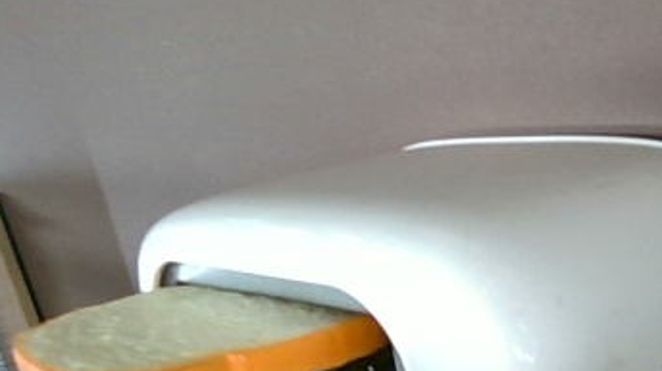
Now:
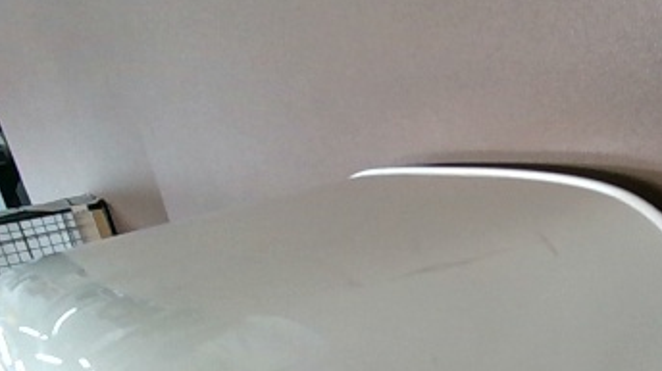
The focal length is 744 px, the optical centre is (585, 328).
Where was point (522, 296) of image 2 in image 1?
[656, 208]
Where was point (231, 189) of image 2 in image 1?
[214, 169]
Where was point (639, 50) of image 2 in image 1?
out of view
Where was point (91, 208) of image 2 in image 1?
out of view
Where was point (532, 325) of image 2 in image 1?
out of view
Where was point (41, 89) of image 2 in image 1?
out of view
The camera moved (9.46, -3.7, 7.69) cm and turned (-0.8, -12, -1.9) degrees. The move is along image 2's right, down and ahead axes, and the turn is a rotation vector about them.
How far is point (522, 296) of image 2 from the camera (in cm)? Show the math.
Same point in image 1: (656, 208)
Lens distortion: small
Without the rotation = (656, 208) rotated by (0.8, 12, 1.9) degrees = (824, 197)
Disparity in x = 824 - 522 = 302 px
Pixels from centre = 824 - 585 = 239 px
Depth = (focal length · move right - pixels from centre · move ahead) / disparity = (744 · 9.46 - 239 · 7.69) / 302 = (7038.24 - 1837.91) / 302 = 5200.33 / 302 = 17.2 cm
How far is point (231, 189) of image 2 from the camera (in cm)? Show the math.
Same point in image 1: (214, 169)
Lens distortion: small
Without the rotation = (214, 169) rotated by (0.8, 12, 1.9) degrees = (397, 162)
Disparity in x = 397 - 231 = 166 px
Pixels from centre = 397 - 585 = -188 px
Depth = (focal length · move right - pixels from centre · move ahead) / disparity = (744 · 9.46 - (-188) · 7.69) / 166 = (7038.24 - (-1445.72)) / 166 = 8483.96 / 166 = 51.1 cm
